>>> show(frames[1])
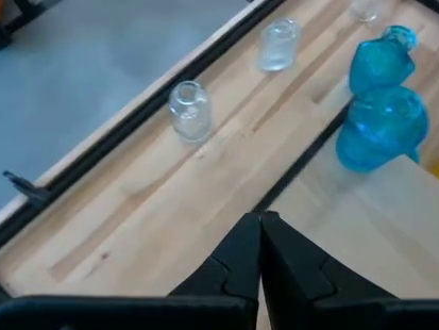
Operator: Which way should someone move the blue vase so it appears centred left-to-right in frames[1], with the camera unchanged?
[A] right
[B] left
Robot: B
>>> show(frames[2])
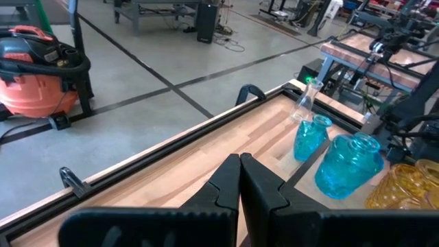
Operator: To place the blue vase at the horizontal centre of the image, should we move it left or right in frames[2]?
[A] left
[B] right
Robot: A
